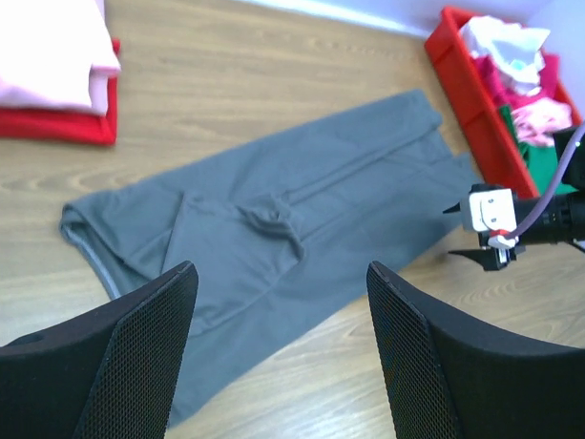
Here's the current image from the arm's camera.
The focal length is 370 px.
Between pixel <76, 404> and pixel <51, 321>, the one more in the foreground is pixel <76, 404>.
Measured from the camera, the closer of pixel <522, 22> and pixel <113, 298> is pixel <113, 298>.
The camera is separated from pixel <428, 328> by 8cm.
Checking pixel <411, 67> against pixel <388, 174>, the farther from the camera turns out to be pixel <411, 67>.
